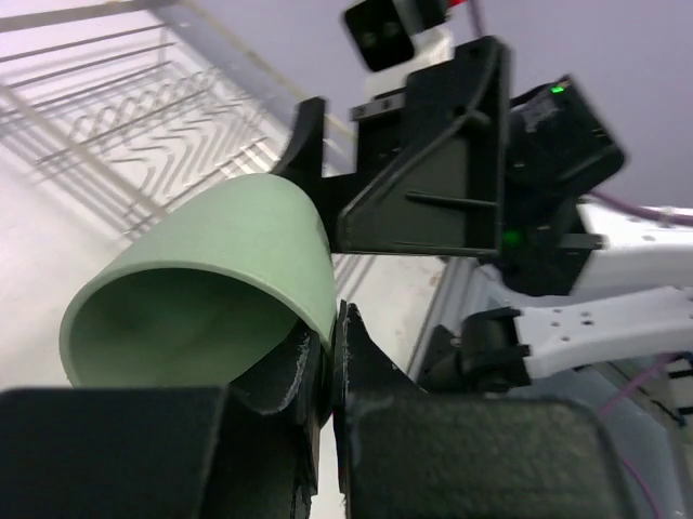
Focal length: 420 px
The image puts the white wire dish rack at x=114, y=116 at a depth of fifty-two centimetres.
